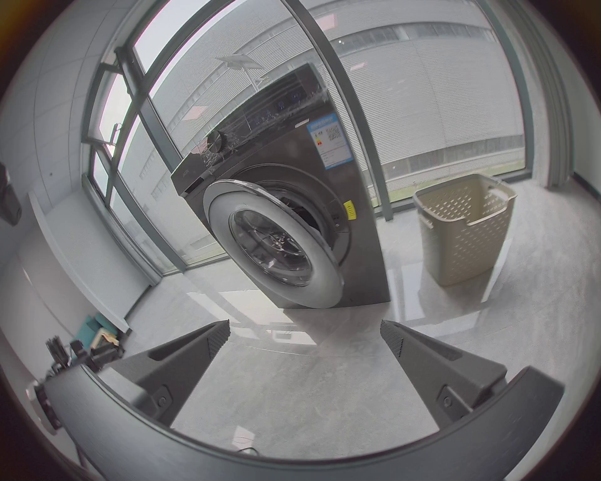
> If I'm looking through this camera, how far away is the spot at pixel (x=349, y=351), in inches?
21.2 in.
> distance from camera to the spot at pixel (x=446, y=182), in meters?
0.514 m.
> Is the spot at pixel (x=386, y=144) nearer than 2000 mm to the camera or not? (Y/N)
Y.
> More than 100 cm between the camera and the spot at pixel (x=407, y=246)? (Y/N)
N.
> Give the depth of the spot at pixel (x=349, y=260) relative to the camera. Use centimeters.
51.5 cm.
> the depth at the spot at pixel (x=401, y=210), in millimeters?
1055 mm.
